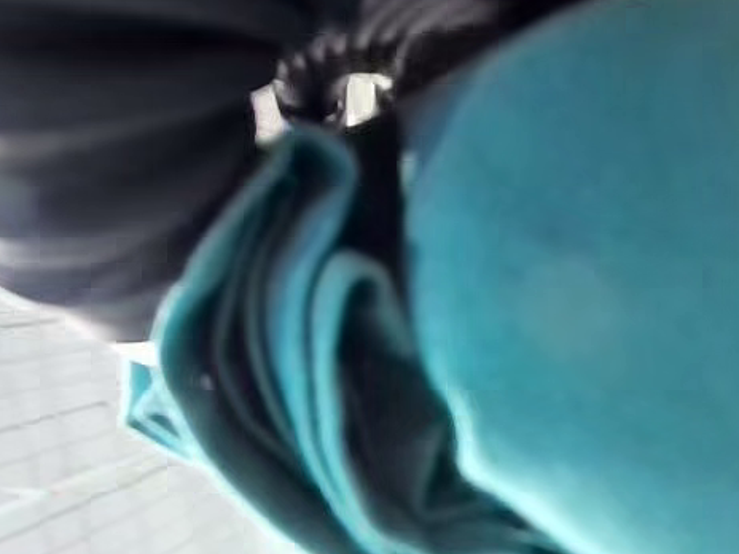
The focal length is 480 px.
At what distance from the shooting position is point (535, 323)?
0.171ft

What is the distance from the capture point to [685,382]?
47mm

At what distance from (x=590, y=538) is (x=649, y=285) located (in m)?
0.029

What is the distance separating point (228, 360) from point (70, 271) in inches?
0.95

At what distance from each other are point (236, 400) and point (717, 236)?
5.5 cm

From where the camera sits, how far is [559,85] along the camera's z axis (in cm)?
4.9

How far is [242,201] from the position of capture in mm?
57

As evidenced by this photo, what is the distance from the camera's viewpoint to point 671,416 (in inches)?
1.89

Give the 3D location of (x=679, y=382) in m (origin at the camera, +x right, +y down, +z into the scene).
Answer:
(0.031, 0.011, 0.048)

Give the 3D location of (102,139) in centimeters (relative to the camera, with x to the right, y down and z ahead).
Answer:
(-2.7, -1.4, 4.9)

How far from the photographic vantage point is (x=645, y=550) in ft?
0.163

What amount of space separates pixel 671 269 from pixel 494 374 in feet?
0.070

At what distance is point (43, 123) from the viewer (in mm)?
46

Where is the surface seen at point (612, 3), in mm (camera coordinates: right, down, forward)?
(24, -27, 47)

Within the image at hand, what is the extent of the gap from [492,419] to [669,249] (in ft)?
0.086

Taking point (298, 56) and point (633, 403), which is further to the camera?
point (298, 56)

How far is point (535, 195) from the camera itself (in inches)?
2.01

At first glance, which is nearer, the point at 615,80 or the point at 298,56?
the point at 615,80

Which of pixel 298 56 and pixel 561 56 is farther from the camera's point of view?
pixel 298 56

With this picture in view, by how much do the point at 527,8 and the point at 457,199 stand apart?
0.091 feet

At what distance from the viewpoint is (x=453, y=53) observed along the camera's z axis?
0.208 ft
